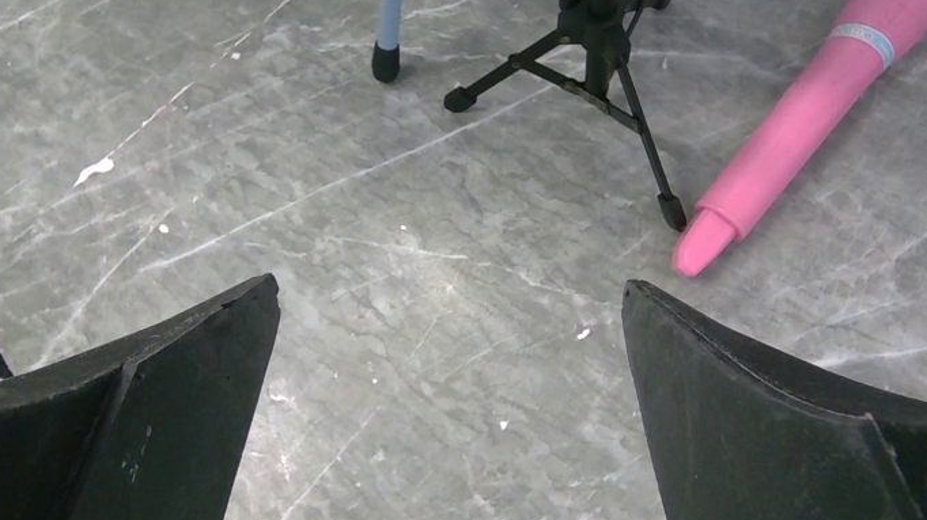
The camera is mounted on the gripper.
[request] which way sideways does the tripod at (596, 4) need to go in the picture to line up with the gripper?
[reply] Left
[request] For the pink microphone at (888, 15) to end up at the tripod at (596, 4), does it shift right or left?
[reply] Left
